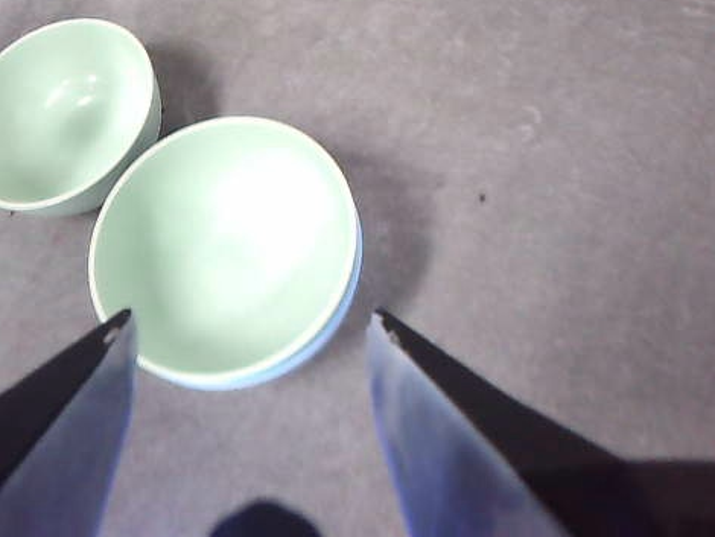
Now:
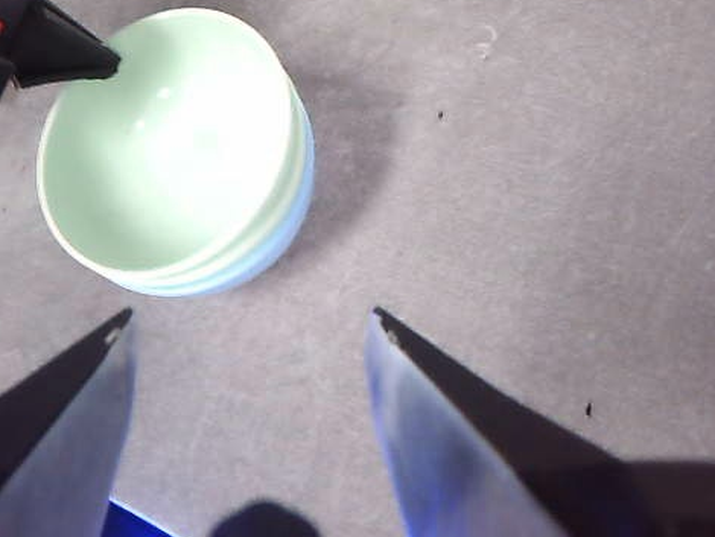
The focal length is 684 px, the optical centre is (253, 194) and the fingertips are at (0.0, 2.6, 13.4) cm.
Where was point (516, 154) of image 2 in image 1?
[562, 243]
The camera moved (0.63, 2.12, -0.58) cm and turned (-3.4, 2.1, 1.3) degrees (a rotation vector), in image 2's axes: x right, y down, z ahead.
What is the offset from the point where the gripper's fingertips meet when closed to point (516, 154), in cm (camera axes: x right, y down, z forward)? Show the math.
Match in image 1: (562, 243)
Lens distortion: small
Corrected for the turn = (562, 243) rotated by (3.4, -2.1, -1.3) degrees = (532, 195)
Disparity in y = 195 - 154 = 41 px
Pixels from centre = 195 - 194 = 1 px
Depth = (focal length × move down - pixels from centre × move ahead) / disparity = (684 × 2.12 - 1 × (-0.58)) / 41 = (1450.08 - (-0.58)) / 41 = 1450.66 / 41 = 35.4 cm
Right of the camera = (x - centre x) × depth / focal length = (516 - 253) × 35.4 / 684 = 13.6 cm
Down from the camera = (y - centre y) × depth / focal length = (154 - 194) × 35.4 / 684 = -2.1 cm
Offset = (right, down, depth) - fingertips = (13.6, -2.1, 35.4) - (0.0, 2.6, 13.4) = (13.6, -4.7, 22.0) cm
Would closing now pinch that exact spot? no
